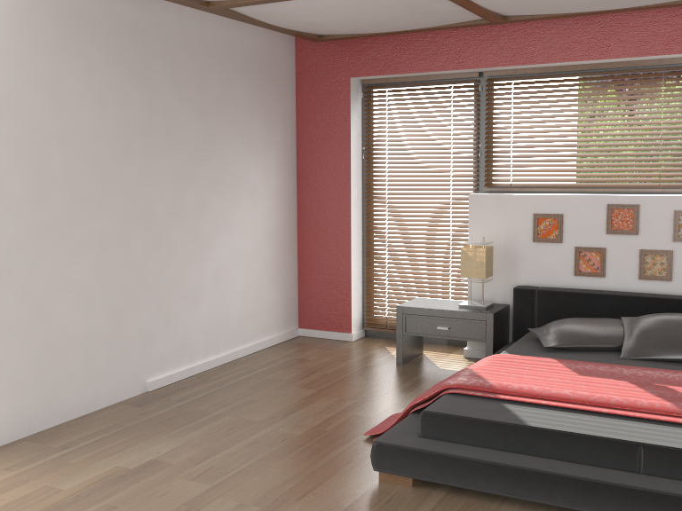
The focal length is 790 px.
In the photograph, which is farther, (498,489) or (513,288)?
(513,288)

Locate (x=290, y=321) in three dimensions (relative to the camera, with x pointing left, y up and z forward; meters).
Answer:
(0.42, -0.55, 6.50)

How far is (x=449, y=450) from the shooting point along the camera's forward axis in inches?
134

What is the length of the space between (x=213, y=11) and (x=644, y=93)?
2.95 meters

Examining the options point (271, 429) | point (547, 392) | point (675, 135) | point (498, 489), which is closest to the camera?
point (498, 489)

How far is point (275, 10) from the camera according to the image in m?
4.79

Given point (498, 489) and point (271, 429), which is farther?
point (271, 429)

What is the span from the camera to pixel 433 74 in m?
6.02

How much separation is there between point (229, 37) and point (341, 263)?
77.7 inches

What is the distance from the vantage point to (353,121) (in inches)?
246

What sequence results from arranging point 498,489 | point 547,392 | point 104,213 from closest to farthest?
1. point 498,489
2. point 547,392
3. point 104,213

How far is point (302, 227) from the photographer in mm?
6504

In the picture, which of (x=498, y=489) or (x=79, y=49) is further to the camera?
(x=79, y=49)

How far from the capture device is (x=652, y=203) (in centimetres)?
517

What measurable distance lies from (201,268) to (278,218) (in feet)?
3.47

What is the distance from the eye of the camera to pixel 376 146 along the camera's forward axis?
6305mm

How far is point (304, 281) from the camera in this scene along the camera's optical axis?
6548mm

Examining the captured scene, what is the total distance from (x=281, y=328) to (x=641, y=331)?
2856 millimetres

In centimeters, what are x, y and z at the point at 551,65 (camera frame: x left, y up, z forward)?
(-148, 134, 557)

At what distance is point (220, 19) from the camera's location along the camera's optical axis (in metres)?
5.46

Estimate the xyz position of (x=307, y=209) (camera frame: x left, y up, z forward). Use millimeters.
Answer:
(275, 376, 6463)

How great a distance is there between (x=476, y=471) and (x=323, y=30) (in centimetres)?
335

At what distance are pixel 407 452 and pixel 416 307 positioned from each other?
7.10 feet
